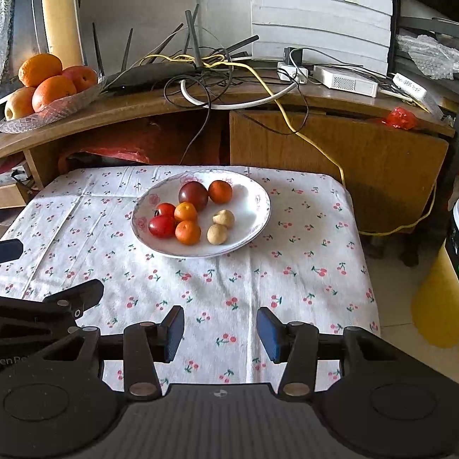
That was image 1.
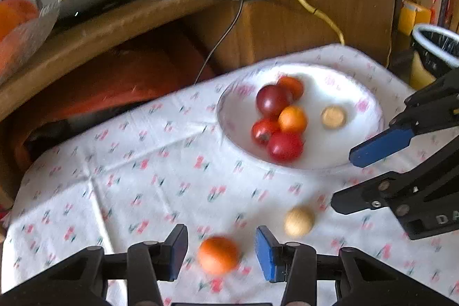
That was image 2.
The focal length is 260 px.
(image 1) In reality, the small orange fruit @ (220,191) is three centimetres wide.
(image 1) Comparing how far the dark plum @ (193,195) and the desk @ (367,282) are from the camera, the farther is the dark plum.
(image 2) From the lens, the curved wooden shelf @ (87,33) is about twenty-two centimetres away.
